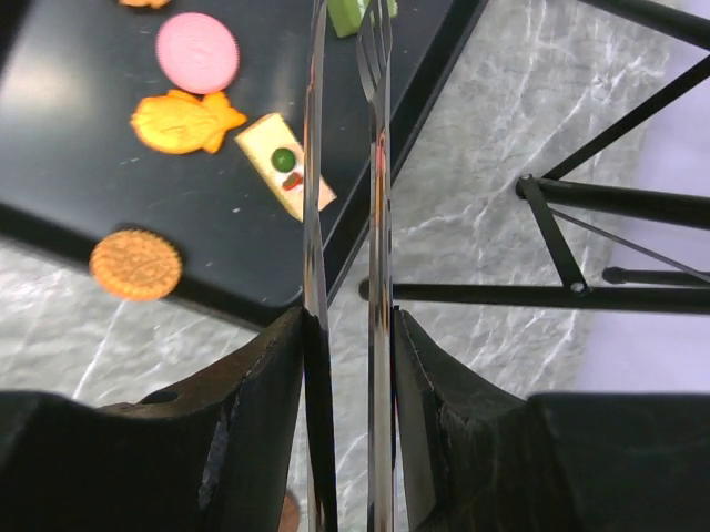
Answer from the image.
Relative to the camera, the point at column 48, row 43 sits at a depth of 23.4 cm.
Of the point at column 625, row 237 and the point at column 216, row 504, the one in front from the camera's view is the point at column 216, row 504.
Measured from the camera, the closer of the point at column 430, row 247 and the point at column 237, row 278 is the point at column 237, row 278.
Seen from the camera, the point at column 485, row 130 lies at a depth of 35.5 cm.
